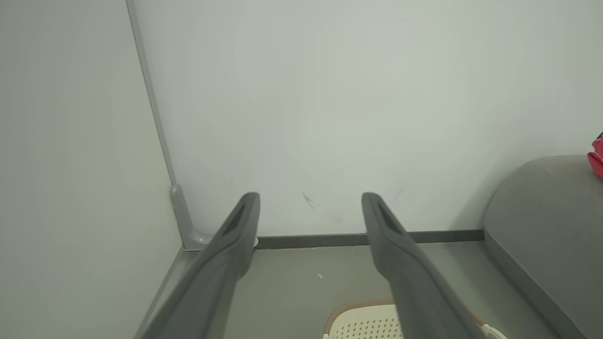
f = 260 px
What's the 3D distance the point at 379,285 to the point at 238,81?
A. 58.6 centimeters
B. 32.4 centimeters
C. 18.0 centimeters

A. 58.6 centimeters

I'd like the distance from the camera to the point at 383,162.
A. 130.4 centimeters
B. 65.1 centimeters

B. 65.1 centimeters

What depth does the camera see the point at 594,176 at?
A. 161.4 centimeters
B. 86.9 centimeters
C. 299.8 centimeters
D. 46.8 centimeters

D. 46.8 centimeters

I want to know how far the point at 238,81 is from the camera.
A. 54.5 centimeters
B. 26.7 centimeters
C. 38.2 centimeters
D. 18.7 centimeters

A. 54.5 centimeters

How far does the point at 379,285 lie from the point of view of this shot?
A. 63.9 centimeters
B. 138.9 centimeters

A. 63.9 centimeters

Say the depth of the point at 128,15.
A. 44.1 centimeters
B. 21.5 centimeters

A. 44.1 centimeters

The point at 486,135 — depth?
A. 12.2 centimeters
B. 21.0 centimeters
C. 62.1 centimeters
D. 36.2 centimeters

C. 62.1 centimeters

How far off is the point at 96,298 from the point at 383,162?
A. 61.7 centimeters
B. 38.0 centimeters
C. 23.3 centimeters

A. 61.7 centimeters

